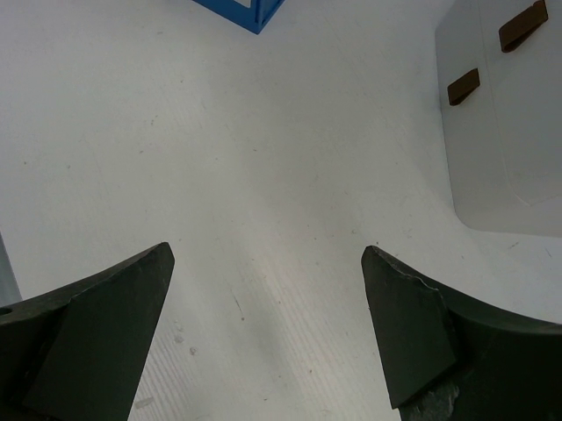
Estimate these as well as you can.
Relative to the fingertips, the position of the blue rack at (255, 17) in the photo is higher.
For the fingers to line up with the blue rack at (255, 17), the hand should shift 24 mm left.
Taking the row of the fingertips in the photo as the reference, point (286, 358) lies below it.
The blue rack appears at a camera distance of 368 mm.
